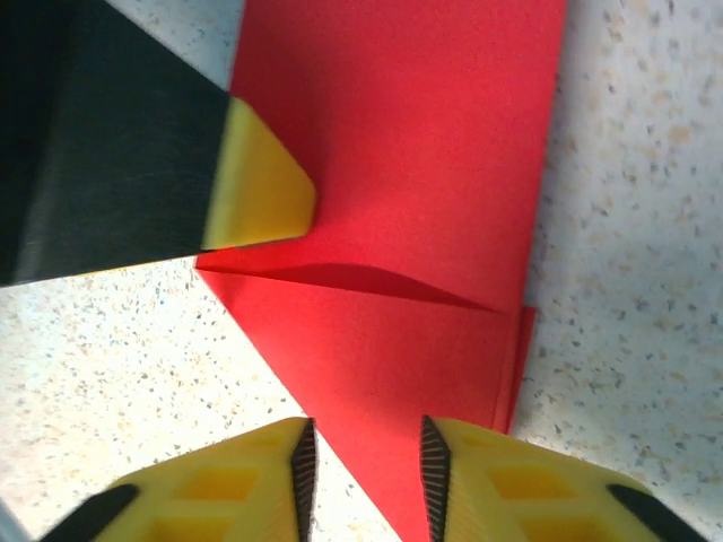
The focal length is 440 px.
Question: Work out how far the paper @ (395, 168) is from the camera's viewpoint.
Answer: Approx. 5.4in

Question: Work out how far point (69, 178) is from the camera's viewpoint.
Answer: Approx. 3.4in

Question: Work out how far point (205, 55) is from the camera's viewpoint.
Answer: Approx. 7.6in

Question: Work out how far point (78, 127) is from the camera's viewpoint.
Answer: Approx. 3.4in

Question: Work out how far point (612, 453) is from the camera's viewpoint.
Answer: Approx. 4.4in

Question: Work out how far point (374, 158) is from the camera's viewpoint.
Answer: Approx. 5.6in

